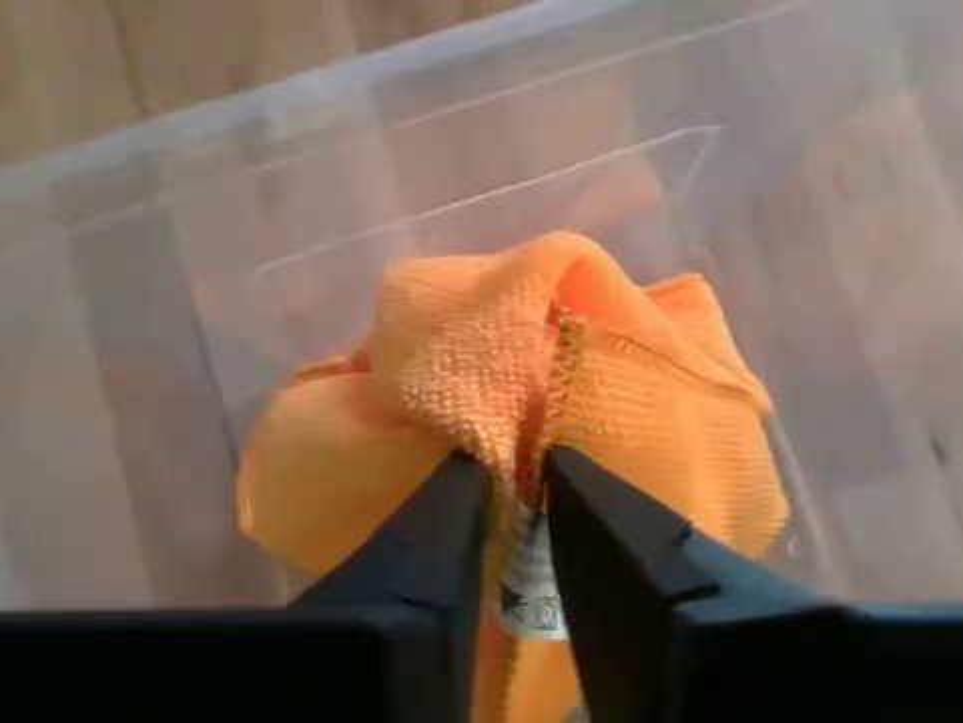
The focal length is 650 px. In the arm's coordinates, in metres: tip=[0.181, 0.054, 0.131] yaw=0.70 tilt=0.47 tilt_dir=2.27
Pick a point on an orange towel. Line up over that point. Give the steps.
Orange towel: at (532, 410)
Where the gripper would land: (523, 473)
Gap right in the image ≈ 0.001 m
Gap up in the image ≈ 0.010 m
Image right, in the arm's axes = (cos(yaw), sin(yaw)) = (cos(0.70), sin(0.70)) = (0.765, 0.644)
Image up, in the arm's axes = (-sin(yaw), cos(yaw)) = (-0.644, 0.765)
Move = gap right · image right + gap up · image up = 0.001 · (0.765, 0.644) + 0.010 · (-0.644, 0.765) = (-0.006, 0.008) m
Target = tip + move = (0.181, 0.054) + (-0.006, 0.008) = (0.175, 0.062) m
Length of the move = √((-0.006)² + 0.008²) = 0.010 m
Already lined up (within 0.02 m)? 0.010 < 0.02, so yes
